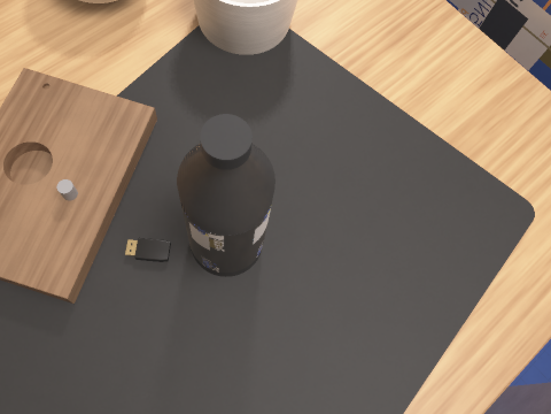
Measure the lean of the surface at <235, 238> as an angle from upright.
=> Roughly 0°
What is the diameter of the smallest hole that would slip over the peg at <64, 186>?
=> Roughly 13 mm
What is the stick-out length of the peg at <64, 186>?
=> Roughly 17 mm
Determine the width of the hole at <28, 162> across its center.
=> Roughly 43 mm
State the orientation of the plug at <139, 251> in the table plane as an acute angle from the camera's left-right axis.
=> Roughly 4°
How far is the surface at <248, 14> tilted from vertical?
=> Roughly 1°
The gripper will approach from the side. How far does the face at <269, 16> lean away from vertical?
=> Roughly 2°
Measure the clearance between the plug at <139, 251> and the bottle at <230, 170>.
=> Roughly 18 mm
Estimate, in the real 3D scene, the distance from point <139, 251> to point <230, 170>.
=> Roughly 190 mm
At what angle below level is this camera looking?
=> Roughly 68°
